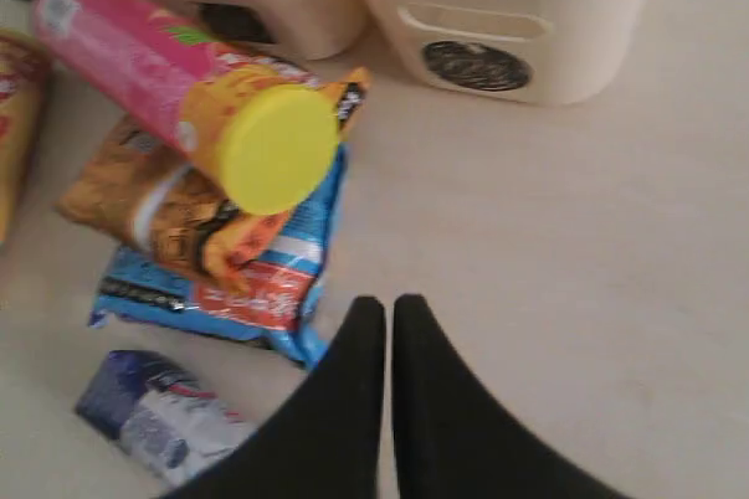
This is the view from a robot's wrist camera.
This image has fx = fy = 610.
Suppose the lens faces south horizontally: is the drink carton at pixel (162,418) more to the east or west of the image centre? east
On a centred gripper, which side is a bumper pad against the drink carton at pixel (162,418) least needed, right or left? right
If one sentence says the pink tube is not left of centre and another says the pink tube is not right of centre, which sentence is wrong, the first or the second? the first
